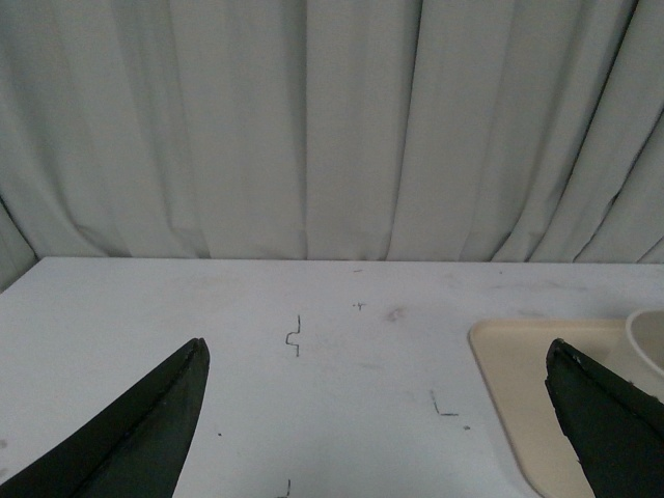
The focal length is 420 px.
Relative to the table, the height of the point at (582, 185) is 0.136 m.
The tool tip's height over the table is 0.260 m.
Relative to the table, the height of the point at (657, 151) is 0.184 m.
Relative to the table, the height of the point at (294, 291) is 0.000 m.
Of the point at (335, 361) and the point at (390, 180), the point at (390, 180) is higher.
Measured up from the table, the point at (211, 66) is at 0.272 m.
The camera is 0.331 m above the table.
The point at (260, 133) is 0.198 m above the table.
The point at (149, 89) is 0.245 m above the table.
